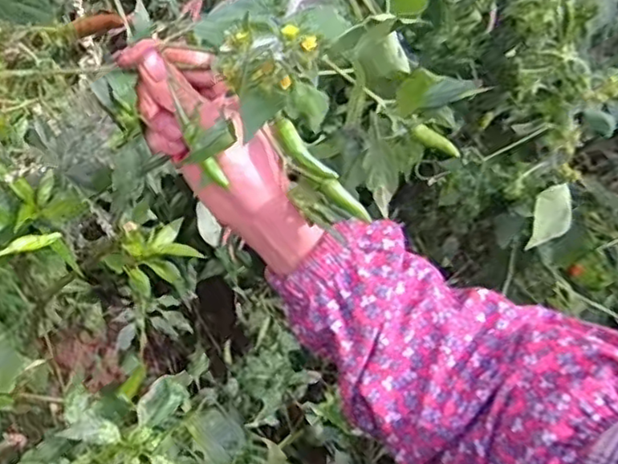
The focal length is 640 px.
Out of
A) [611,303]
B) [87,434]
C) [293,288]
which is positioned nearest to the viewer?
[87,434]

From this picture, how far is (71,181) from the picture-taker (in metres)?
0.422

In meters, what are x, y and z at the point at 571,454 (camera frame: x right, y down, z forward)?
(0.120, 0.103, 0.321)

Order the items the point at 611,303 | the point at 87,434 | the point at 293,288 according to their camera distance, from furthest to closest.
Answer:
the point at 611,303 > the point at 293,288 > the point at 87,434

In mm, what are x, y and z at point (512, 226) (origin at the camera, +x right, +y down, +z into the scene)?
(256, -8, 862)

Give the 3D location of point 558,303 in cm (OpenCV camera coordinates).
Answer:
(32.6, 9.3, 90.7)

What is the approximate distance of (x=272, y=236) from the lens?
14.93 inches

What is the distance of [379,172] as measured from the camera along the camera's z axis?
424 millimetres

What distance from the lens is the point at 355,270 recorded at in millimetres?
377

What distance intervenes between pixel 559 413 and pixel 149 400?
0.214 meters

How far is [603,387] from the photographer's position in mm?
330

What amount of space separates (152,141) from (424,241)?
667 millimetres

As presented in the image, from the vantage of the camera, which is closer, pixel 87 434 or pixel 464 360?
pixel 87 434

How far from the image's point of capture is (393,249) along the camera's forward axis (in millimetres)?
383

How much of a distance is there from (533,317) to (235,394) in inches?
19.81

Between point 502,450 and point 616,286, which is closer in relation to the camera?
point 502,450

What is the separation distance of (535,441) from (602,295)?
2.174 ft

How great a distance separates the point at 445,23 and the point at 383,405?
54.7 cm

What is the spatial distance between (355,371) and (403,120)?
158 millimetres

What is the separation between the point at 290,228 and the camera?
37.5 cm

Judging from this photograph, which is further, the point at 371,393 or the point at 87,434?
the point at 371,393

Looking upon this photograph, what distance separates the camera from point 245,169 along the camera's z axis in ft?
1.179

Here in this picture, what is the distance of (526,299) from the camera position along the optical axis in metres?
0.910
